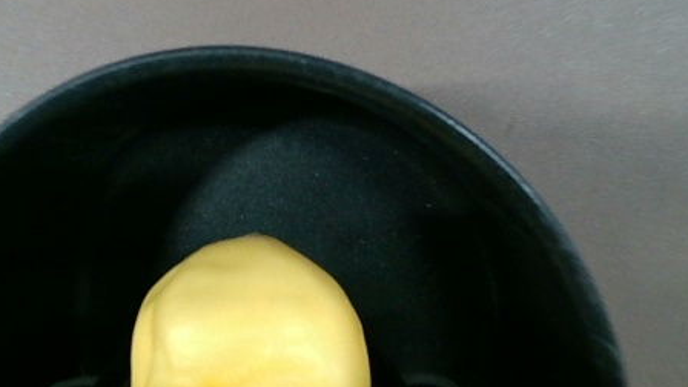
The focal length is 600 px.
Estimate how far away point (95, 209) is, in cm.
19.9
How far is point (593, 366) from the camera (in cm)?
12.0
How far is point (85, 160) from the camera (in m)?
0.179
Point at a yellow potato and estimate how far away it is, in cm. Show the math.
Location: (248, 361)
Edge pixels: (131, 363), (369, 363)
Size in the image = 369 - 131 = 238 px
Actual size ≈ 4.8 cm
Distance = focal length × actual size / size in the image = 600 × 4.8 / 238 = 12.1 cm
